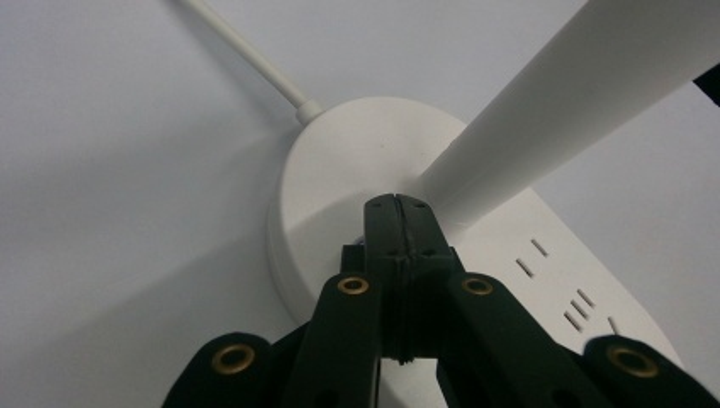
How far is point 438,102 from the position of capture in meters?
0.201

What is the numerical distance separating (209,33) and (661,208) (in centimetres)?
28.2

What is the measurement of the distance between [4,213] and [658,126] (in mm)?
384

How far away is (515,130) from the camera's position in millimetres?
80

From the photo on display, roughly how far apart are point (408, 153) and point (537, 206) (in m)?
0.058

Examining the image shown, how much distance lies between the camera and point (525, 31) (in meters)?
0.272

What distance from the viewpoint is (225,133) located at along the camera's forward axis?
0.145 m

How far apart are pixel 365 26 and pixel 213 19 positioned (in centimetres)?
8.5

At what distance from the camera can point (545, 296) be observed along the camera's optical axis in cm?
12.7

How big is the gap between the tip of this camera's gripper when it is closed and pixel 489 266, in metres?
0.038

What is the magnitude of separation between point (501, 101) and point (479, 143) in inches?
0.42

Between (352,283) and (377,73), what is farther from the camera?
(377,73)

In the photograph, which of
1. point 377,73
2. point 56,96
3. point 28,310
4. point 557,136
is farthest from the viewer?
point 377,73

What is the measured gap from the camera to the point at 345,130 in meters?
0.128

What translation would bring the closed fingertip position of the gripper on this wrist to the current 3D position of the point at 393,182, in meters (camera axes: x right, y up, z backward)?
(0.002, 0.015, -0.011)

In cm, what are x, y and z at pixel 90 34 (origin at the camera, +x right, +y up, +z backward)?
(-10.5, 6.6, -14.3)

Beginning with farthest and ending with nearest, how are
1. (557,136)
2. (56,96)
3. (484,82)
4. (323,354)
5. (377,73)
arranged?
1. (484,82)
2. (377,73)
3. (56,96)
4. (557,136)
5. (323,354)

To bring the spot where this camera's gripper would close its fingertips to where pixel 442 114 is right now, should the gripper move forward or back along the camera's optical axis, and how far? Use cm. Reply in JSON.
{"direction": "forward", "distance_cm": 3.6}

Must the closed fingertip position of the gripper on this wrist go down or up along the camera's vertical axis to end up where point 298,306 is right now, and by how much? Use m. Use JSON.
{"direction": "down", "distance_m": 0.024}

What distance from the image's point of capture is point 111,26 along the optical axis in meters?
0.147

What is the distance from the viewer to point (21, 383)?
93mm

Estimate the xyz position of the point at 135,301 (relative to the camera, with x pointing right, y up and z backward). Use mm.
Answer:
(-67, -29, -109)

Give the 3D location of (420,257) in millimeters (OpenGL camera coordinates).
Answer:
(12, -11, -74)

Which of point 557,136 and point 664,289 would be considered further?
point 664,289

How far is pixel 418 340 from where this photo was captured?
0.254 ft

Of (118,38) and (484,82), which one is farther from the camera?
(484,82)

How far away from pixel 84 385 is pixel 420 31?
22.8 cm
